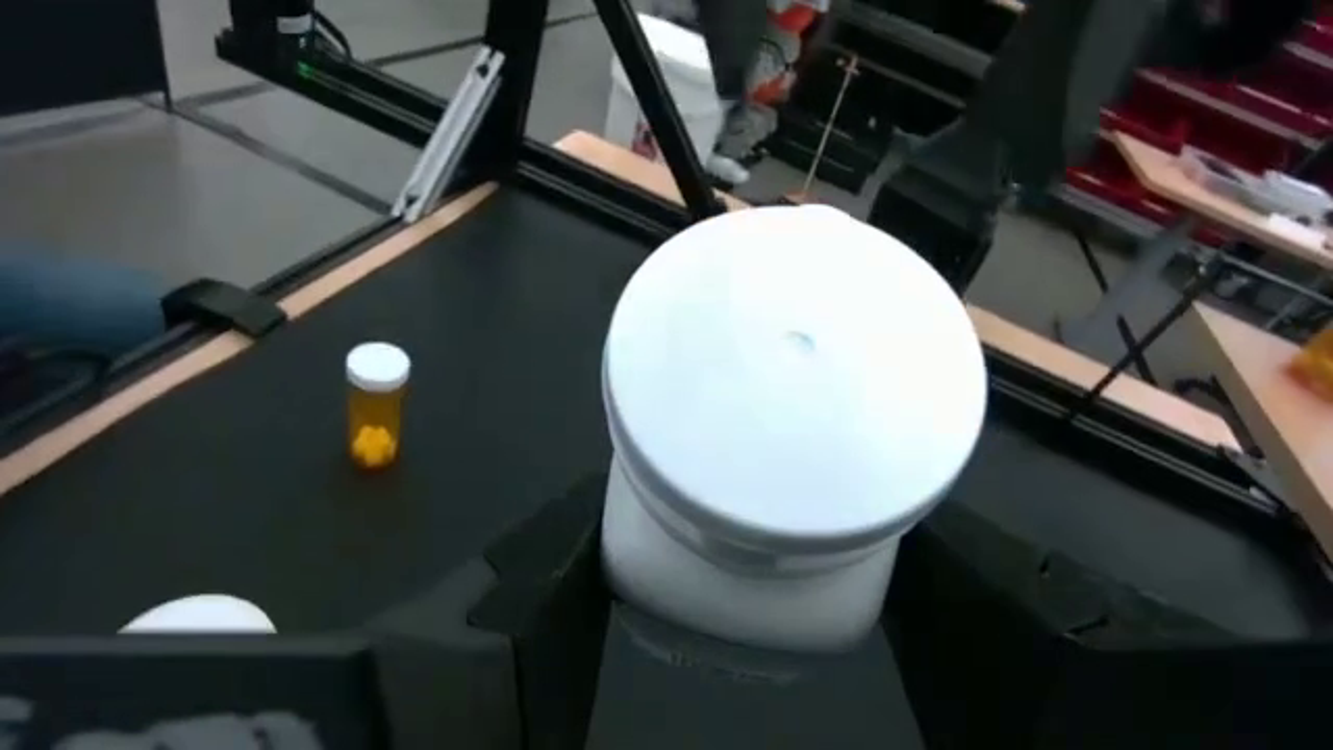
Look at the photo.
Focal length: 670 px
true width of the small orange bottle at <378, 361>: 23 mm
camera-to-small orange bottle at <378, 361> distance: 303 mm
